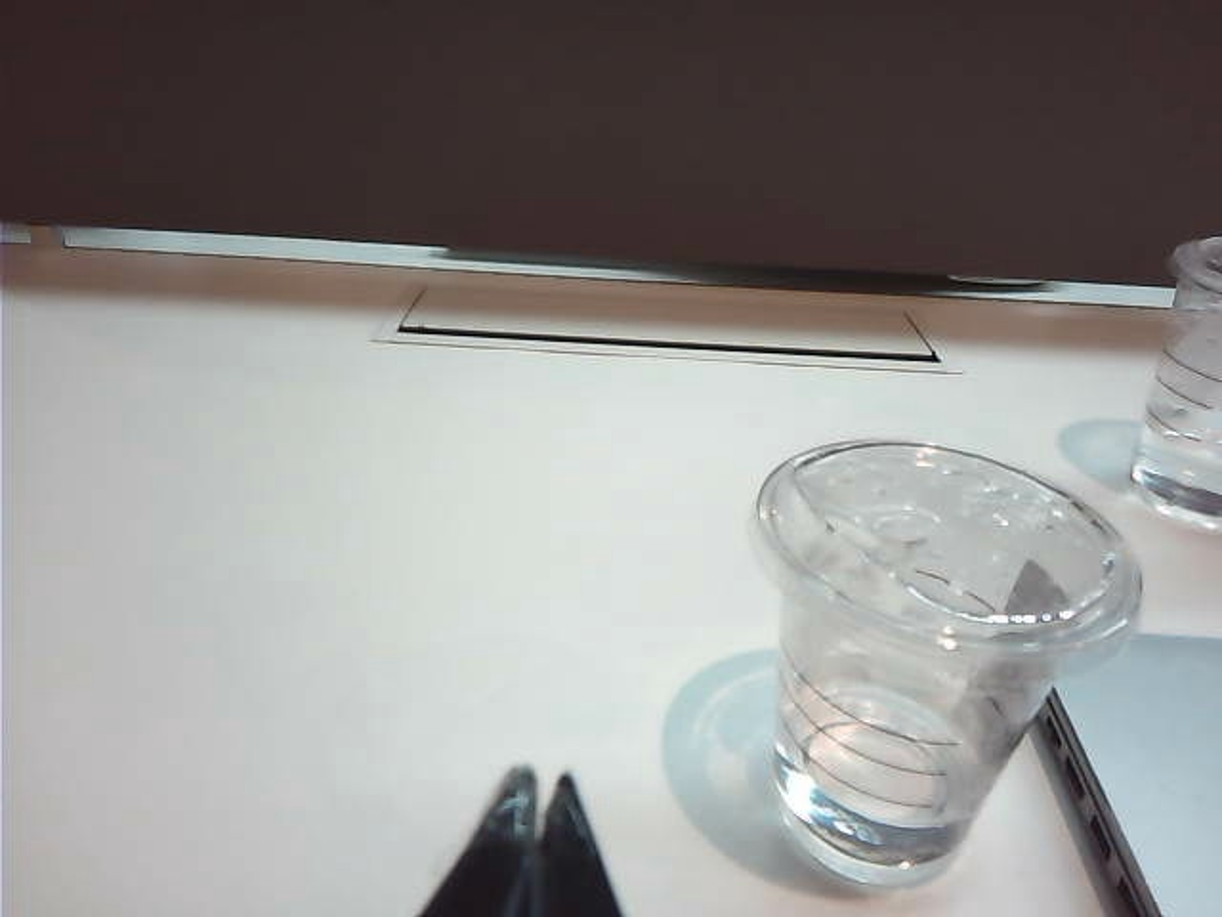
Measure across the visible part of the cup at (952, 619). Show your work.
Actual size ≈ 11.7 cm
Endpoints: (942, 448), (966, 831)
Size in pixels = √((966 − 942)² + (831 − 448)²) = 384 px
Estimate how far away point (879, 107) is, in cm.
66.5
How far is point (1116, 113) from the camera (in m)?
0.654
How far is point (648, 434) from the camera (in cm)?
51.4
